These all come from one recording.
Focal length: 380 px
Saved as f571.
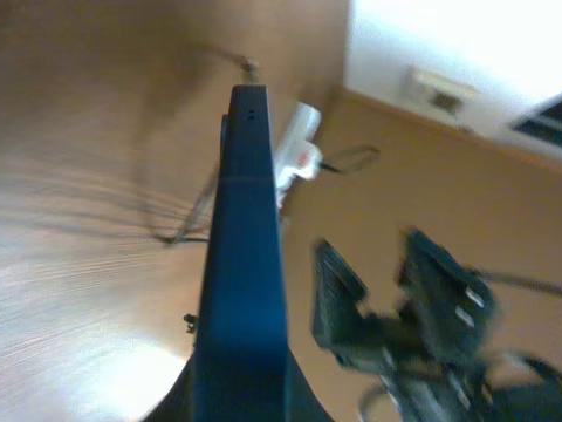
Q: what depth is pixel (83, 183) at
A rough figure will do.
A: about 0.19 meters
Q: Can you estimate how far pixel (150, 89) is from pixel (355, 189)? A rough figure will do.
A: about 0.80 meters
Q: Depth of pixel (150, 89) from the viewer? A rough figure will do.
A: about 0.21 meters
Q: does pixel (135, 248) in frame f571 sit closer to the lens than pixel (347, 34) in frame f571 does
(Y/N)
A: Y
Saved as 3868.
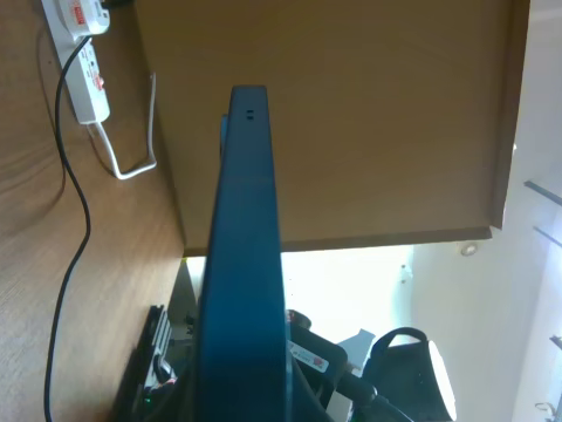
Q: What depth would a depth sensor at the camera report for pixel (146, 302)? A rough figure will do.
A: about 0.63 meters
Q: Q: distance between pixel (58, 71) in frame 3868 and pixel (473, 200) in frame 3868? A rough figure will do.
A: about 0.89 meters
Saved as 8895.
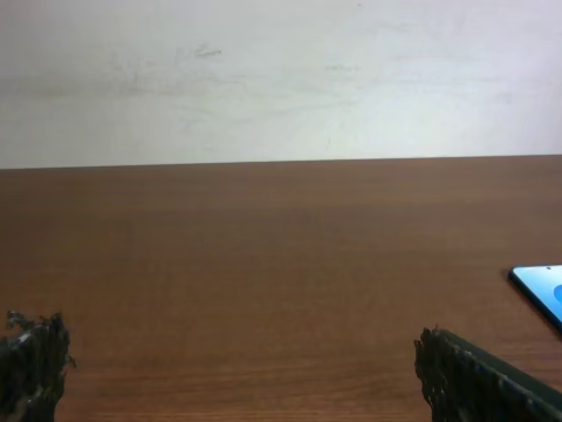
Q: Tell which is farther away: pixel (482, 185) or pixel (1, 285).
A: pixel (482, 185)
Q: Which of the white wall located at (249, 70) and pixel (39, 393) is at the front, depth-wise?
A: pixel (39, 393)
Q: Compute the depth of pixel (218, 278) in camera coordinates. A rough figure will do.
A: about 0.37 meters
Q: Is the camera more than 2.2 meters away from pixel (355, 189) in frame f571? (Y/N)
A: N
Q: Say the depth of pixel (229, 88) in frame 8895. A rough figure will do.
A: about 0.56 meters
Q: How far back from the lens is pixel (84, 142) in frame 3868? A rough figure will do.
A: about 0.47 meters
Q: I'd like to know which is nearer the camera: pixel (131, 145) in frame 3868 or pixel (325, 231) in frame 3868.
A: pixel (131, 145) in frame 3868
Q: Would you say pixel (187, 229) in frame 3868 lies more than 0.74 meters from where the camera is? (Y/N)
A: Y
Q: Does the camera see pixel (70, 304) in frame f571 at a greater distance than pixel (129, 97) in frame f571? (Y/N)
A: Y
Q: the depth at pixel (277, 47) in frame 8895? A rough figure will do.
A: about 0.54 meters
